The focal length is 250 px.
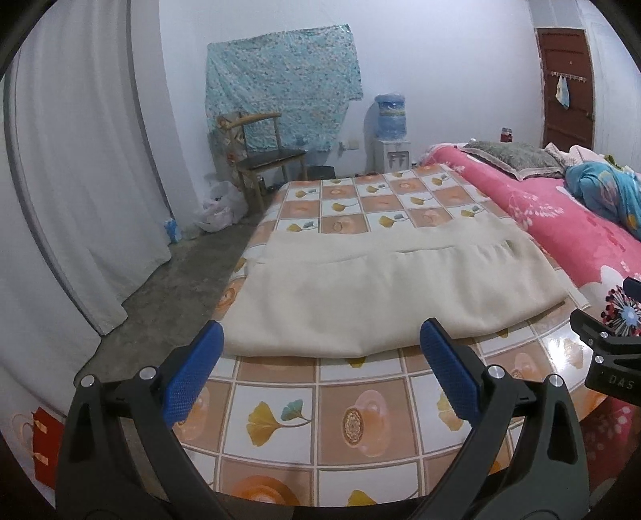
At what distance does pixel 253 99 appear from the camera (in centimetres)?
174.1

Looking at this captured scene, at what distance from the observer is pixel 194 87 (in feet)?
4.786

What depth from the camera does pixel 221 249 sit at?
4.736ft

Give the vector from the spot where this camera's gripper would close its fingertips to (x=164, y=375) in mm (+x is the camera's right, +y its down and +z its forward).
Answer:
(-55, 7, -65)

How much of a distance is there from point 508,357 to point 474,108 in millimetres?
2491

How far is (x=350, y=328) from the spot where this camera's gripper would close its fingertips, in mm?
160

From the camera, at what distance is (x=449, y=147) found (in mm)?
804

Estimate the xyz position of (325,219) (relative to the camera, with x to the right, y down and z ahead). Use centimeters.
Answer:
(0.8, -7.9, 54.9)

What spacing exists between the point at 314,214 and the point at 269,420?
1.499 feet

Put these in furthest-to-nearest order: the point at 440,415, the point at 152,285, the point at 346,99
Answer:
the point at 346,99 → the point at 152,285 → the point at 440,415

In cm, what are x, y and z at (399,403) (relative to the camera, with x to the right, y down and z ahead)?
(8.0, 15.5, 21.4)

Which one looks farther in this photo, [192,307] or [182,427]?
[192,307]

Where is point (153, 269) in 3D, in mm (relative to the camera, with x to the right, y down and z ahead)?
(-1071, 88, 1298)

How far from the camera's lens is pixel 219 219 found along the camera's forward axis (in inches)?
62.96

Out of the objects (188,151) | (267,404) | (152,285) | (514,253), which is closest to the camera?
(267,404)

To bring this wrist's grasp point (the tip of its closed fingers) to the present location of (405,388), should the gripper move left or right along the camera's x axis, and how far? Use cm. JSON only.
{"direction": "right", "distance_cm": 9.0}

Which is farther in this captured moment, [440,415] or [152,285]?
[152,285]

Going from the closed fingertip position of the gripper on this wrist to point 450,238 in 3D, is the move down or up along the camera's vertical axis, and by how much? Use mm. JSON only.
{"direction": "up", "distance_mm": 63}

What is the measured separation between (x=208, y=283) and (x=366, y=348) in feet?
3.709

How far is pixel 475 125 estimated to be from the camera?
5.985 ft

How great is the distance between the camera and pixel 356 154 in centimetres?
209.0

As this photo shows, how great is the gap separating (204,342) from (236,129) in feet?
6.675

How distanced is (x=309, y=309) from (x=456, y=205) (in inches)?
18.11

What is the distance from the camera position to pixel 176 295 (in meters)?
1.143

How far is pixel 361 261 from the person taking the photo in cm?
34.4

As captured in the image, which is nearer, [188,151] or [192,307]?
[192,307]

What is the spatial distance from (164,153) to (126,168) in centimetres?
43.8
